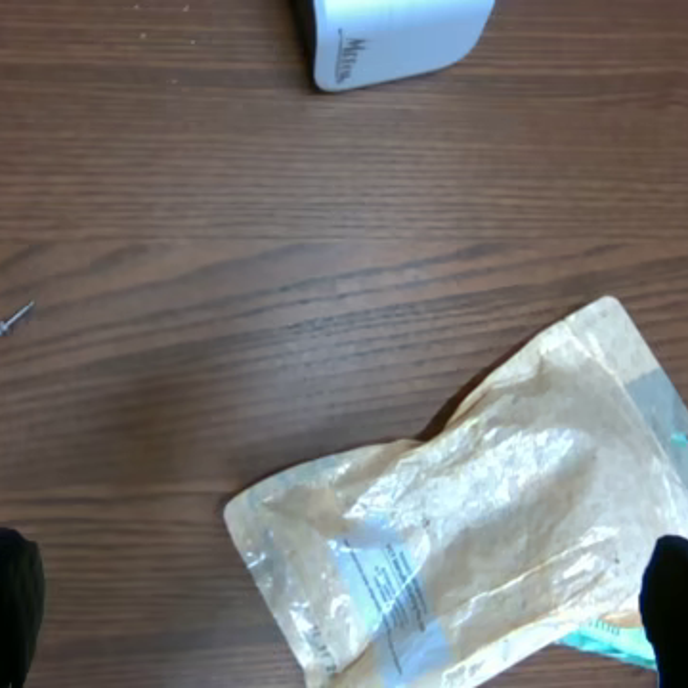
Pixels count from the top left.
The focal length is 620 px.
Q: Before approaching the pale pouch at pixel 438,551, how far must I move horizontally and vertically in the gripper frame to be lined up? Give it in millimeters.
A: Right: 49 mm, down: 144 mm.
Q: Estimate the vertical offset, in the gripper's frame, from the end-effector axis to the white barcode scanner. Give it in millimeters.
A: Up: 73 mm.
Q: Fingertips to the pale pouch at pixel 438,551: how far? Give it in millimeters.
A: 214 mm.
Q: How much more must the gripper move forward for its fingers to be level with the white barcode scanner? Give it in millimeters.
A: 256 mm.
